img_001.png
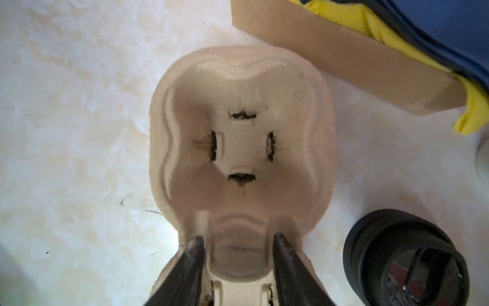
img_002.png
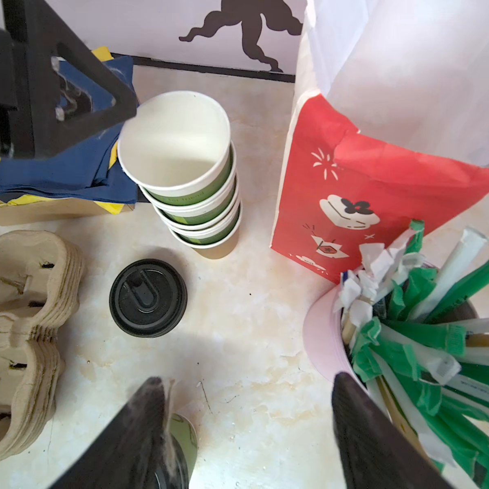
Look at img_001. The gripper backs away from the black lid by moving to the left.
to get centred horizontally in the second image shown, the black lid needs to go right.
